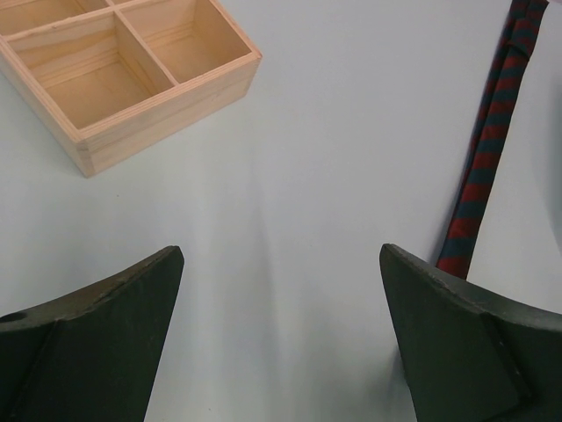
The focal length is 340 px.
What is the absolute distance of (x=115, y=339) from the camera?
92 millimetres

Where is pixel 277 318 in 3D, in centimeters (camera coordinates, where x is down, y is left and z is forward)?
(8.3, 0.5, 26.5)

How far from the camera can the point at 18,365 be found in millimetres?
58

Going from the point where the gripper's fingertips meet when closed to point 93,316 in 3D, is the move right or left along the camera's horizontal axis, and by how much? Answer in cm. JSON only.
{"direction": "left", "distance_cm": 4.4}

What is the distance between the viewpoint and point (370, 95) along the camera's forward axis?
0.383 m

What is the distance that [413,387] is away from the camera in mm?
115

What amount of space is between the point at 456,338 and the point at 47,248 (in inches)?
9.66

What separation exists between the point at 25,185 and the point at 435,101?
1.403 ft

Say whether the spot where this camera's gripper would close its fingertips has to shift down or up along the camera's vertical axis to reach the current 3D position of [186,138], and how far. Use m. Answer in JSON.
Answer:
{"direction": "up", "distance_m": 0.079}

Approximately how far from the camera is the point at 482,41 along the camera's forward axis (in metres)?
0.516

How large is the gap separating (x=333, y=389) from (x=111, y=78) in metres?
0.304

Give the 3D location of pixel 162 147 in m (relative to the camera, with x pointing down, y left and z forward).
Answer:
(-0.052, 0.099, 0.279)

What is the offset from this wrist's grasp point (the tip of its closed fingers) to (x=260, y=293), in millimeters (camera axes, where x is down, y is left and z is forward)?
(46, 17, 117)

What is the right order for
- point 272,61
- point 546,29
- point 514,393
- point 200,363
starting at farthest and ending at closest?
1. point 546,29
2. point 272,61
3. point 200,363
4. point 514,393

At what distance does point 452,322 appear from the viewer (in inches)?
3.46

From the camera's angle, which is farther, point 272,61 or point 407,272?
point 272,61

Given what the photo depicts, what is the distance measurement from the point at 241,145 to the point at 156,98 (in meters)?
0.089

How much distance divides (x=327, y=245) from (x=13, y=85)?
0.887ft

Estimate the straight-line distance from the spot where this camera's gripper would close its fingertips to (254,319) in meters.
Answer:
0.128

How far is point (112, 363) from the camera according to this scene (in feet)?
0.296

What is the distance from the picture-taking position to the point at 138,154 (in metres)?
0.270

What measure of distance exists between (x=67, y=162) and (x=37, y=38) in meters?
0.081

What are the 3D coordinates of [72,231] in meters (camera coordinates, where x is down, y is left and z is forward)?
(0.015, 0.147, 0.235)

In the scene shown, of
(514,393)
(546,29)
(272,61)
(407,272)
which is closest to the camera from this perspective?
(514,393)

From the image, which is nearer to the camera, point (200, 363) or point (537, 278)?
point (200, 363)

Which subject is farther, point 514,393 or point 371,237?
point 371,237

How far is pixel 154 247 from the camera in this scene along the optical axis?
0.251m
